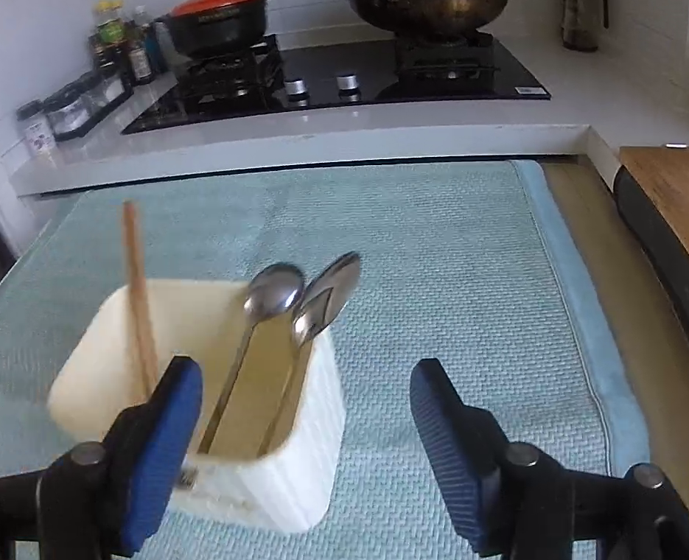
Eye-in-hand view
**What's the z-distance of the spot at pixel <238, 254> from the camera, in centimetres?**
Roughly 52.9 cm.

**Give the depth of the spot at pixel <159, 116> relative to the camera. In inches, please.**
Roughly 30.1 in.

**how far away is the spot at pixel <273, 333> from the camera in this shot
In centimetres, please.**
Roughly 29.0 cm.

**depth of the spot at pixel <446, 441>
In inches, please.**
Roughly 3.7 in.

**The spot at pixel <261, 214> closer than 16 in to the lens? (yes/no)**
No.

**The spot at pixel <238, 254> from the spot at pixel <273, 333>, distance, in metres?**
Roughly 0.260 m.

